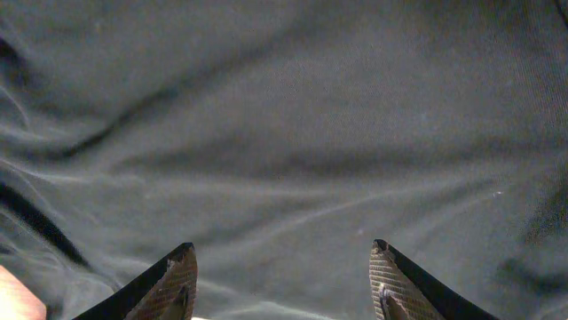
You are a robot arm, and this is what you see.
how far in front of the tool tip is the black fabric located at 277,132, along the approach
Use millimeters.
108
How far left or right should I steer the arm to line up with the black fabric located at 277,132 in millimeters? Positive means left.
3
